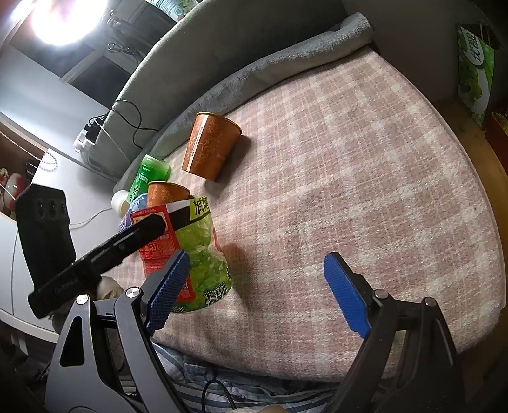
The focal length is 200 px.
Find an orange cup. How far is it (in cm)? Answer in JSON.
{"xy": [214, 135], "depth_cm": 24.3}
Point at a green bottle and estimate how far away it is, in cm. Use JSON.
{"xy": [152, 169], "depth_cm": 36.8}
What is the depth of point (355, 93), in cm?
18.7
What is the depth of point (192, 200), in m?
0.158
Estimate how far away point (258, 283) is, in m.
0.177
